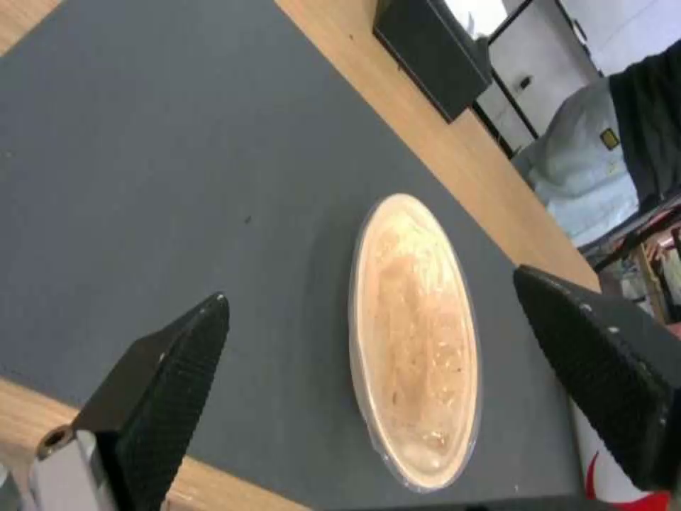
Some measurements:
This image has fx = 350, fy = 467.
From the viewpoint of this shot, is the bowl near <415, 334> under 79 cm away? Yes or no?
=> yes
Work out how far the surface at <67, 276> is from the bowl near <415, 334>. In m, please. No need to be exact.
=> 0.29 m
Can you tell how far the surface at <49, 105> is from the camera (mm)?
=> 233 mm
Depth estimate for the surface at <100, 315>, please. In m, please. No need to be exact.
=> 0.21 m
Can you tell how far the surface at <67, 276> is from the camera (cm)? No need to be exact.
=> 21 cm
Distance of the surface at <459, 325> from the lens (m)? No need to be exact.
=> 0.36 m
